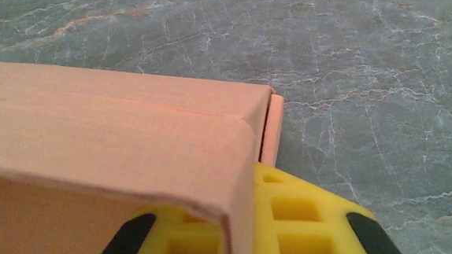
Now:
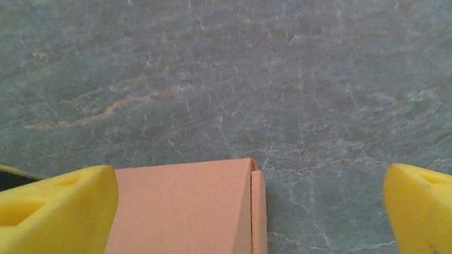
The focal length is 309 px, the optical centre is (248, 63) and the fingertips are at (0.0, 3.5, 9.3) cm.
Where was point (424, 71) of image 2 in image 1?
out of view
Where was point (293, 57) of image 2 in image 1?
out of view
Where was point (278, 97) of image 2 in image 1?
[284, 16]
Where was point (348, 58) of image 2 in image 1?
out of view
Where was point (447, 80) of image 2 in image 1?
out of view
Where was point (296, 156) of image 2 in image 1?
[309, 87]
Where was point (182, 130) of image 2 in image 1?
[156, 54]
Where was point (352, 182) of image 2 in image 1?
[385, 118]
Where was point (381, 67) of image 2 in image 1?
out of view
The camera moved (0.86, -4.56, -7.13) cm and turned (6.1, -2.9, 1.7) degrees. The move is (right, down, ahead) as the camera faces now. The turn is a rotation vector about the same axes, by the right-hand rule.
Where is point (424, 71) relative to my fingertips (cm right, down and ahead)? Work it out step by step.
Same point in image 1: out of view, so can't triangulate
Estimated depth ≈ 29.6 cm
Right of the camera ≈ 17.0 cm
Down from the camera ≈ 0.7 cm
Offset = (right, down, depth) - fingertips = (17.0, 0.7, 29.6) - (0.0, 3.5, 9.3) = (17.0, -2.8, 20.3) cm
Between the fingers? no
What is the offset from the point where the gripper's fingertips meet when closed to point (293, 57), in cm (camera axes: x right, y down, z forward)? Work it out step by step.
Same point in image 1: out of view, so can't triangulate
Estimated depth ≈ 33.6 cm
Right of the camera = (x - centre x) * depth / focal length = (293 - 248) * 33.6 / 309 = 4.9 cm
Down from the camera = (y - centre y) * depth / focal length = (57 - 63) * 33.6 / 309 = -0.7 cm
Offset = (right, down, depth) - fingertips = (4.9, -0.7, 33.6) - (0.0, 3.5, 9.3) = (4.9, -4.2, 24.3) cm
Between the fingers? no
